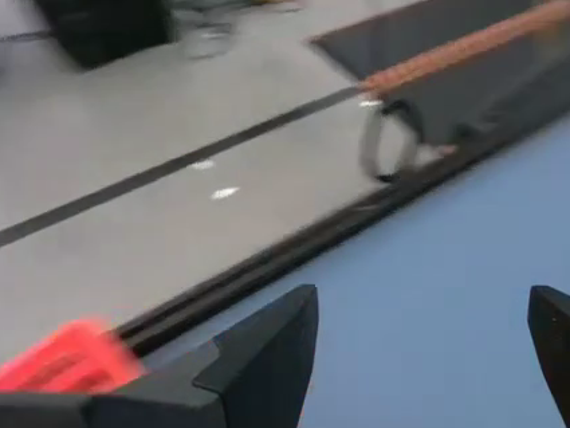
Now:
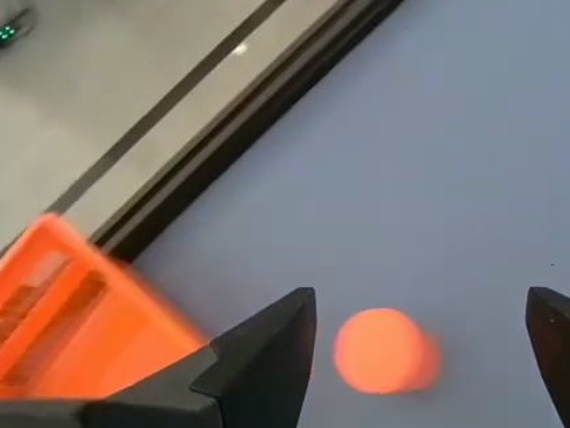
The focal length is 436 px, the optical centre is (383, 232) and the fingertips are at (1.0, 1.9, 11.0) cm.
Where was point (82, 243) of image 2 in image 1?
[100, 341]
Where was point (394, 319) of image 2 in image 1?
out of view
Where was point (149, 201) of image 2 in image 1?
[159, 322]
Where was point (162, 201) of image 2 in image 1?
[174, 323]
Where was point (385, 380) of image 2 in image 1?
out of view
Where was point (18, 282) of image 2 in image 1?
[43, 363]
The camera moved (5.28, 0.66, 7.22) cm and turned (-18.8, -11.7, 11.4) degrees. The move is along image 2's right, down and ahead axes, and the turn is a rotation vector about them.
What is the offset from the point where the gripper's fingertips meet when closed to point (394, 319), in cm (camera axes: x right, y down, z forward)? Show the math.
Same point in image 1: out of view, so can't triangulate
Depth by eye ≈ 15.4 cm
Right of the camera = (x - centre x) * depth / focal length = (394 - 383) * 15.4 / 436 = 0.4 cm
Down from the camera = (y - centre y) * depth / focal length = (319 - 232) * 15.4 / 436 = 3.1 cm
Offset = (right, down, depth) - fingertips = (0.4, 3.1, 15.4) - (1.0, 1.9, 11.0) = (-0.6, 1.2, 4.4) cm
If I closed now, would that point be between the fingertips? no
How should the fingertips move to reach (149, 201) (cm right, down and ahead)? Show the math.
Same point in image 1: (159, 322)
Lens distortion: small
With the camera's turn undone = (159, 322) rotated by (18.8, 11.7, -11.4) degrees = (272, 207)
Disparity in x = 272 - 149 = 123 px
Pixels from centre = 272 - 383 = -111 px
Depth = (focal length * move right - pixels from centre * move ahead) / disparity = (436 * 5.28 - (-111) * 7.22) / 123 = (2302.08 - (-801.42)) / 123 = 3103.5 / 123 = 25.2 cm
Right of the camera = (x - centre x) * depth / focal length = (149 - 383) * 25.2 / 436 = -13.5 cm
Down from the camera = (y - centre y) * depth / focal length = (201 - 232) * 25.2 / 436 = -1.8 cm
Offset = (right, down, depth) - fingertips = (-13.5, -1.8, 25.2) - (1.0, 1.9, 11.0) = (-14.5, -3.7, 14.2) cm
If I closed now, would that point be between the fingertips? no
